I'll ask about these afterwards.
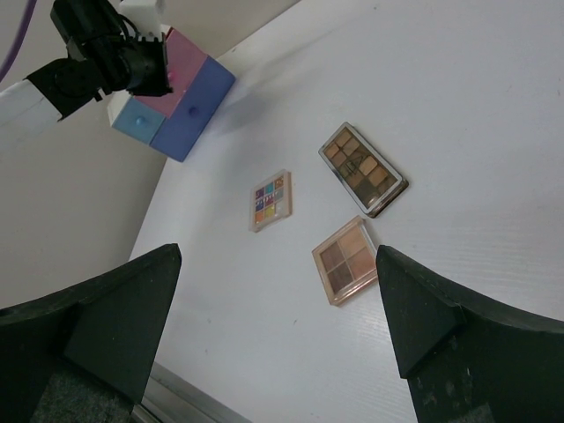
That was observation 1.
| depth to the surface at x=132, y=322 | 10.9 centimetres |
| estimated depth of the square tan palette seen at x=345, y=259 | 34.7 centimetres |
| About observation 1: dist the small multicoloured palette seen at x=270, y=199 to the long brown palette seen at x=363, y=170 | 15.0 centimetres |
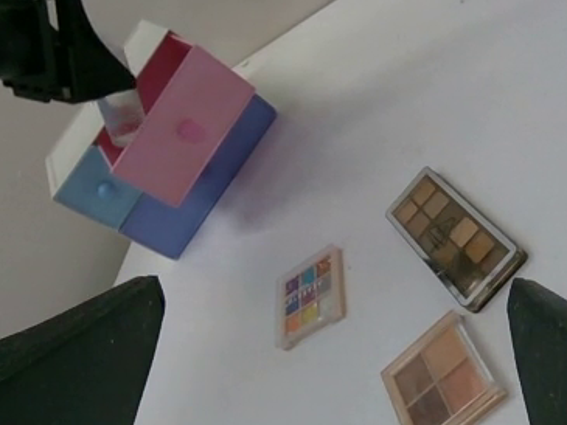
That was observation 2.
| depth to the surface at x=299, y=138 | 68.3 centimetres |
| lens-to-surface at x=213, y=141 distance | 63.6 centimetres |
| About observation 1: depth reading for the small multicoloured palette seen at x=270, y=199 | 48.0 centimetres |
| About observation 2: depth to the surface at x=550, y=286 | 34.3 centimetres |
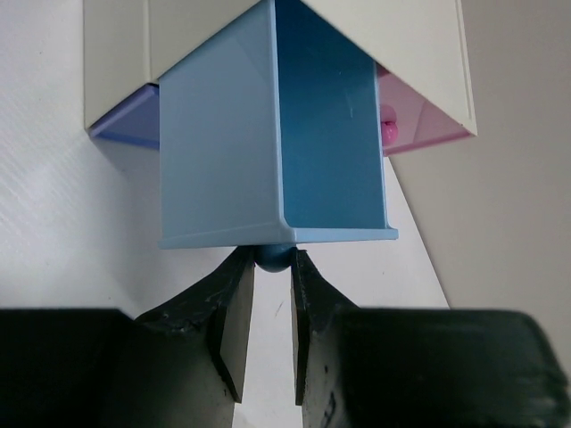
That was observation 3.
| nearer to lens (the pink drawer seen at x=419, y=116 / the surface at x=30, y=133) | The surface at x=30, y=133 |
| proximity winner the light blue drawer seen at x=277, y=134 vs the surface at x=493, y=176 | The light blue drawer seen at x=277, y=134 |
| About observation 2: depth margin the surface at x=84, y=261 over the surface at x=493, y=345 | 59.0 centimetres |
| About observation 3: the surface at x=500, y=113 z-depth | 43.4 centimetres |
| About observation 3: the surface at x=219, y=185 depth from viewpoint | 13.0 centimetres |
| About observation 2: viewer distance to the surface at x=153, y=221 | 74.9 centimetres |
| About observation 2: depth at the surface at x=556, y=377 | 10.7 centimetres |
